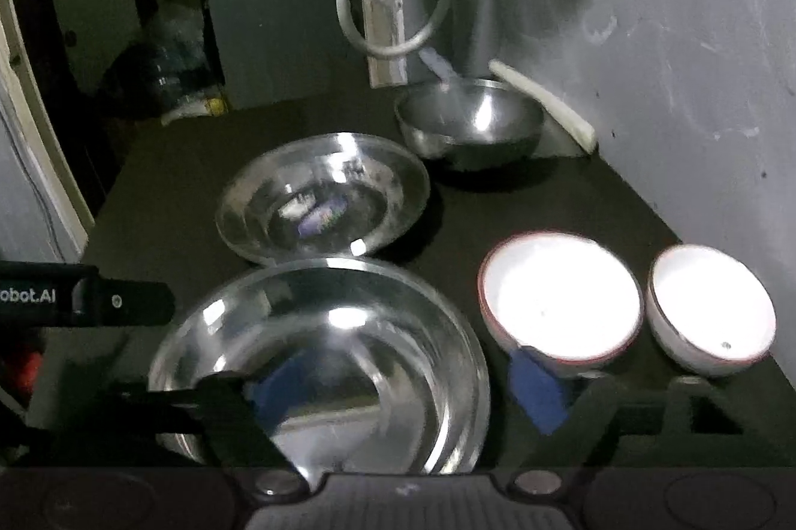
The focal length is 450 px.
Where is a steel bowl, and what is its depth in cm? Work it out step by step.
Pixel: (338, 193)
Opposite edges: (218, 206), (429, 186)
Apparent size = sqrt((429 - 218)^2 + (206 - 186)^2) = 212 px
True size ≈ 16.0 cm
Depth = focal length * true size / apparent size = 450 * 16.0 / 212 = 34.0 cm
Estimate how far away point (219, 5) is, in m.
0.92
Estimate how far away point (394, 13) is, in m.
0.70
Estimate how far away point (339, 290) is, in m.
0.24
